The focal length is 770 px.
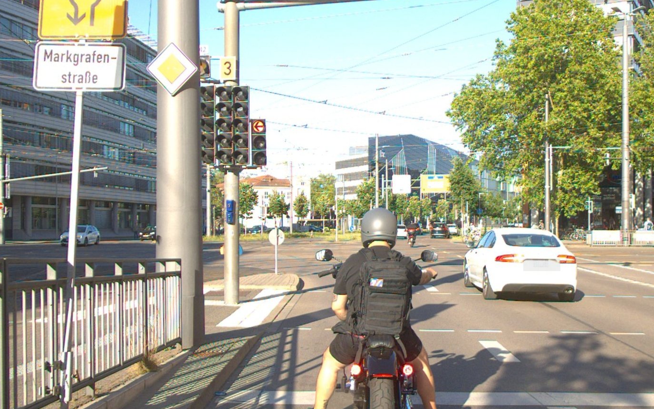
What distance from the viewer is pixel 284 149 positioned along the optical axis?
44445 mm

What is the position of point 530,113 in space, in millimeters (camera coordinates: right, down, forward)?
(16583, -7061, 61827)

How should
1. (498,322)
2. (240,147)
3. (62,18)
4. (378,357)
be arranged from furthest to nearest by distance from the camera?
1. (240,147)
2. (498,322)
3. (62,18)
4. (378,357)

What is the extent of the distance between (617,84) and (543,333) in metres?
52.5

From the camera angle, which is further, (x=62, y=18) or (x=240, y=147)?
(x=240, y=147)

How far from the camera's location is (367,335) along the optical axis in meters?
5.18

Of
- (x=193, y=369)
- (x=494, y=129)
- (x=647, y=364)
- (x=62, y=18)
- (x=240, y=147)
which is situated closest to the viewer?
(x=62, y=18)

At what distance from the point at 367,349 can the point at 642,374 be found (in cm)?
410

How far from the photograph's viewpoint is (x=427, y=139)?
37351 millimetres

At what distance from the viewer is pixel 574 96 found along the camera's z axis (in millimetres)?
59964

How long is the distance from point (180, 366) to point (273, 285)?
378 inches

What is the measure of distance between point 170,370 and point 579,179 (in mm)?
59033

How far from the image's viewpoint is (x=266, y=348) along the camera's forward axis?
30.4 feet

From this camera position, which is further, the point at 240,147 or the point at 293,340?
the point at 240,147

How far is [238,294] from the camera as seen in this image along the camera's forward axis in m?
14.1

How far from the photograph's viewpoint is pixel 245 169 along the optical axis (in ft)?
46.5

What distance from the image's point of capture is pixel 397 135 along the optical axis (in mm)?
36576

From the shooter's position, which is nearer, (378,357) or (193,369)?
(378,357)

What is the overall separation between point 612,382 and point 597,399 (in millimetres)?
961

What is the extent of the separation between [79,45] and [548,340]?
6.92 meters

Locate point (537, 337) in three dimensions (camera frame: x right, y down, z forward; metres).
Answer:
(2.87, 1.74, 10.30)

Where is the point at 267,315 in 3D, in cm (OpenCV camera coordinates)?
(-96, 172, 1252)

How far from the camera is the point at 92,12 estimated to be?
5.39 m
